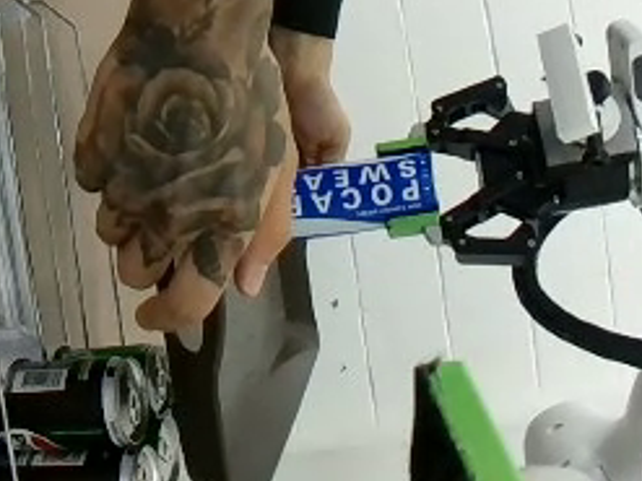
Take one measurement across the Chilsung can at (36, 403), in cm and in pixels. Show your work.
True size ~ 5.5 cm
Opposite edges: (35, 362), (39, 451)
Apparent size = sqrt((39 - 35)**2 + (451 - 362)**2) = 89 px
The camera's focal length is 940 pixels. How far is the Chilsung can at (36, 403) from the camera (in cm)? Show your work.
Depth = focal length * true size / apparent size = 940 * 5.5 / 89 = 58.1 cm
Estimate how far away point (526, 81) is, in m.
2.02
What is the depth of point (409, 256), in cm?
206.7
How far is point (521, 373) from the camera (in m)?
2.00
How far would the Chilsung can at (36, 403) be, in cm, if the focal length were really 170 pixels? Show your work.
Depth = focal length * true size / apparent size = 170 * 5.5 / 89 = 10.5 cm
